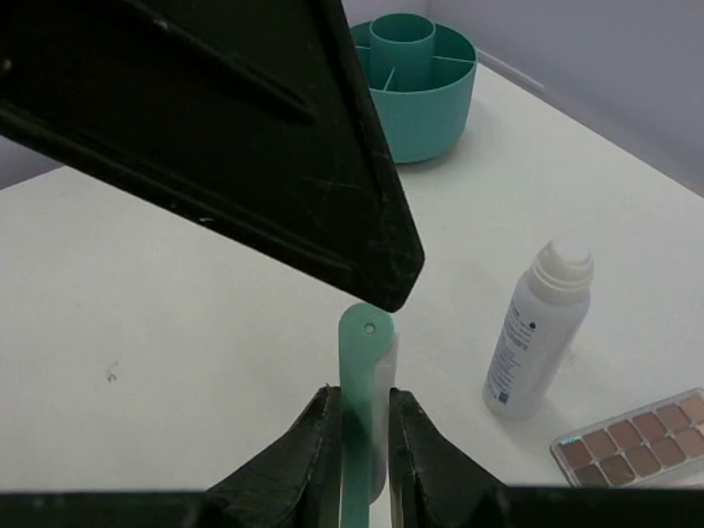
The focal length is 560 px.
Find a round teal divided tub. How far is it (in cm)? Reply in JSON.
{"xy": [412, 80], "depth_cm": 53.1}
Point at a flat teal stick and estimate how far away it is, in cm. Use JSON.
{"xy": [366, 341], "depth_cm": 15.0}
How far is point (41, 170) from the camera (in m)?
0.608
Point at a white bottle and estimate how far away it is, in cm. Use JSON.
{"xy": [538, 333], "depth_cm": 32.1}
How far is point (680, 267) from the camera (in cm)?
49.4
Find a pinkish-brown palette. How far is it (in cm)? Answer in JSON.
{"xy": [648, 438], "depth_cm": 38.9}
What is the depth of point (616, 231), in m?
0.523
